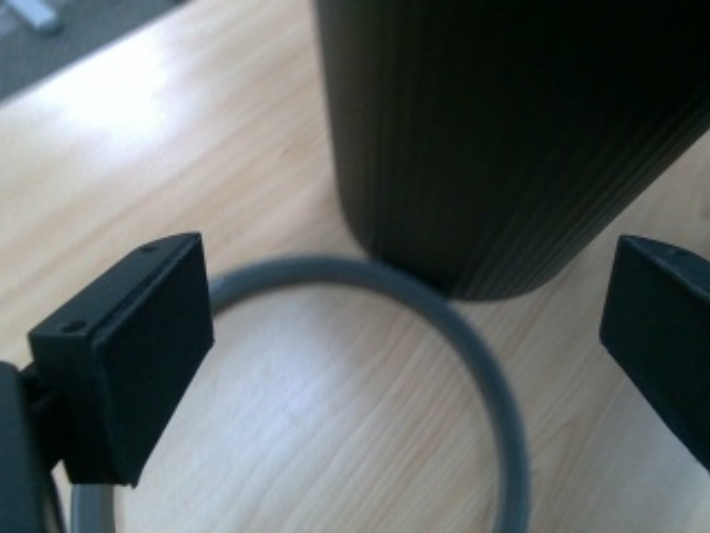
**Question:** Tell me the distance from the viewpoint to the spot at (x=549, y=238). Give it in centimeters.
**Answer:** 25.2 cm

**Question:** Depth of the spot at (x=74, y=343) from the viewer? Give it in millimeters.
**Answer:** 64 mm

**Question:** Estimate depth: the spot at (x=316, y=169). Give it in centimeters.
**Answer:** 38.9 cm

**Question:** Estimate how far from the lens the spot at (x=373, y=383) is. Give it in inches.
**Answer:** 12.2 in

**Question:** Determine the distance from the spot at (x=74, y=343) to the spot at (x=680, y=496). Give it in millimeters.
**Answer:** 339 mm

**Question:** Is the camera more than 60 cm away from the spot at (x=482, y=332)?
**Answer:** no

